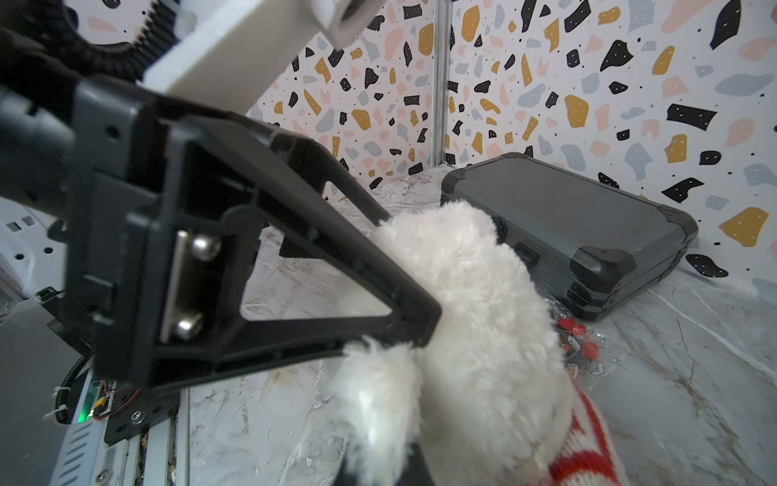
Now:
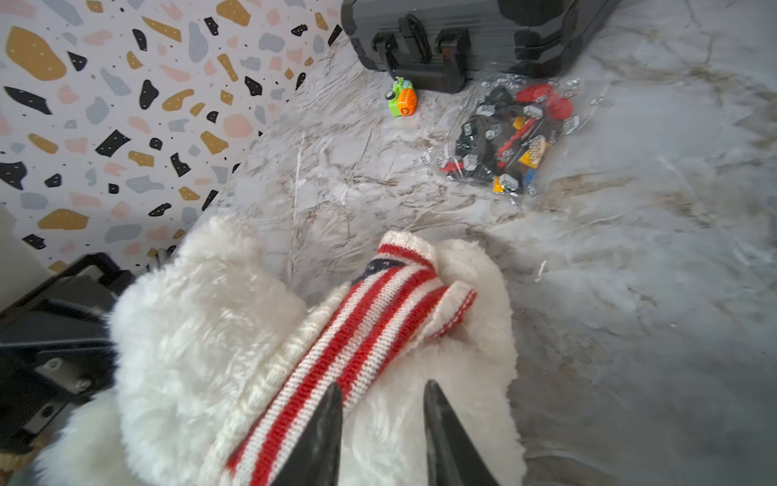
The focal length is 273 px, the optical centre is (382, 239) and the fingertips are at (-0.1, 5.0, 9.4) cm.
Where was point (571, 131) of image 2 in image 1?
[596, 374]
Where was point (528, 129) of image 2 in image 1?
[567, 353]
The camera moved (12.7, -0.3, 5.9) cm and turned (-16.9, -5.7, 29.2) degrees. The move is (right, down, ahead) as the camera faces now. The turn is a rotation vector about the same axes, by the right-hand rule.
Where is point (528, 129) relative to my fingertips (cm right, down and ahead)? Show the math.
In image 1: (567, 353)
Lens distortion: small
With the camera's turn undone = (567, 353) rotated by (16.9, 5.7, -29.2) degrees = (618, 161)
Disparity in x = 618 - 528 = 90 px
Pixels from centre = 618 - 382 = 236 px
Depth = (focal length × move right - pixels from centre × move ahead) / disparity = (273 × 12.7 - 236 × 5.9) / 90 = (3467.1 - 1392.4) / 90 = 2074.7 / 90 = 23.1 cm
Right of the camera ≈ 12.4 cm
Down from the camera ≈ -8.7 cm
Offset = (right, down, depth) - fingertips = (12.4, -8.7, 23.1) - (-0.1, 5.0, 9.4) = (12.5, -13.7, 13.7) cm
Between the fingers? no
